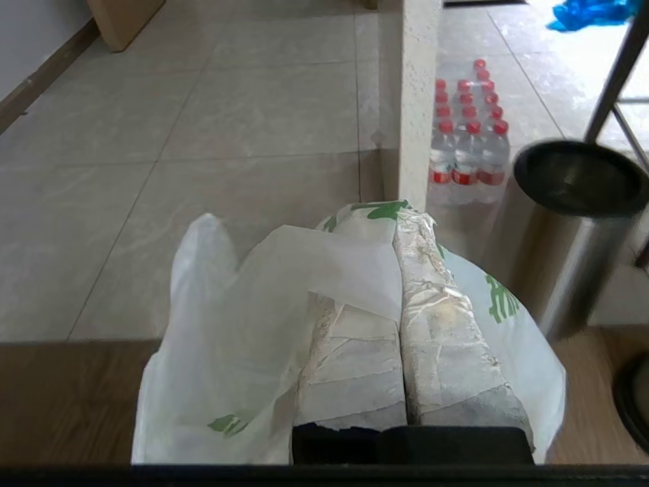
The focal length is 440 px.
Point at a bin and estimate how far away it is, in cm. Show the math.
Location: (578, 191)
Opposite edges: (502, 205), (615, 262)
Size in pixels = √((615 - 502)² + (262 - 205)²) = 127 px
Actual size ≈ 19.8 cm
Distance = focal length · actual size / size in pixels = 440 · 19.8 / 127 = 68.6 cm
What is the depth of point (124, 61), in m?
1.82
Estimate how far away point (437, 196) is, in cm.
109.5
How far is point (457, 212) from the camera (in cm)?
108.2
